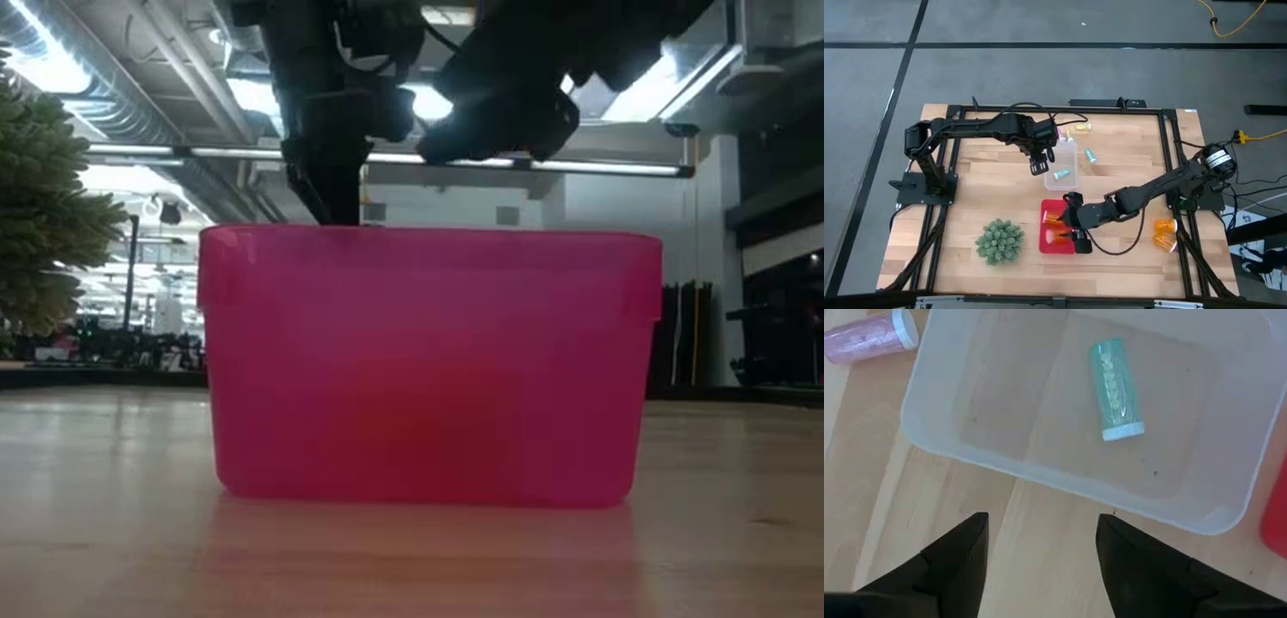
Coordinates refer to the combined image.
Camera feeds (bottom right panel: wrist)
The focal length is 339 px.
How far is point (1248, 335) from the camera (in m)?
0.201
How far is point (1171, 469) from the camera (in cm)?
23.4
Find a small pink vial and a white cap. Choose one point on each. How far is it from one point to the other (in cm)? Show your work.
Small pink vial: at (870, 335), depth ≈ 22.8 cm
White cap: at (1123, 431), depth ≈ 20.8 cm
Difference across the image ≈ 17.8 cm
Depth difference = 22.8 − 20.8 = 2.0 cm
Straight-line distance = √(difference across the image² + depth difference²) = √(17.8² + 2.0²) = 17.9 cm
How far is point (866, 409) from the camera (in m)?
0.247
